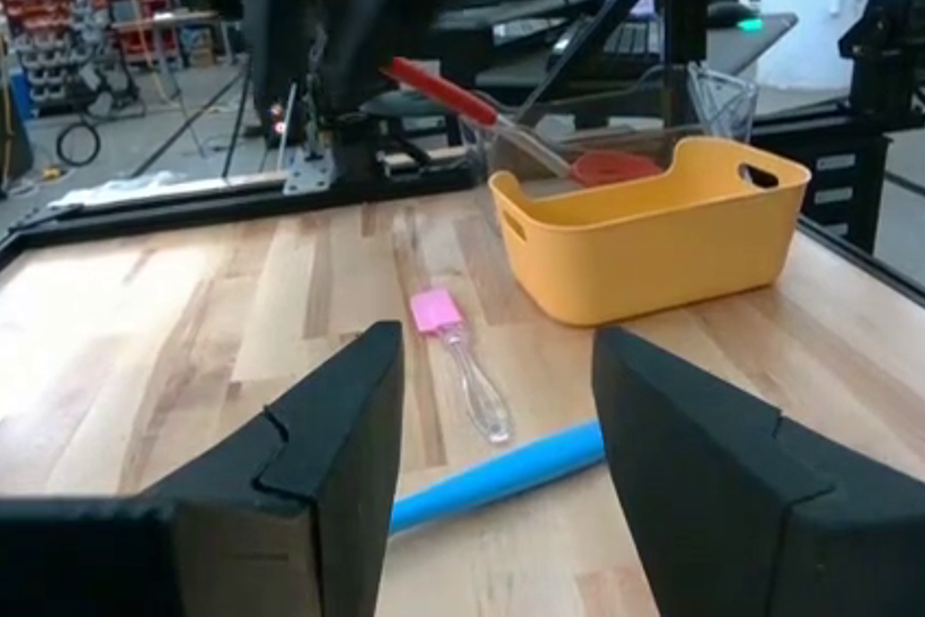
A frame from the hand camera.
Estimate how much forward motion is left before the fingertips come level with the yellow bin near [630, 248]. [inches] 13.1
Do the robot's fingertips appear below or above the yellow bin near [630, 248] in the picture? below
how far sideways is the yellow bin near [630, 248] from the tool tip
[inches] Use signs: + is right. 4.6
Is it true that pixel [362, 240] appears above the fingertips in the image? yes
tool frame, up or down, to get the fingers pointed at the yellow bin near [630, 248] down
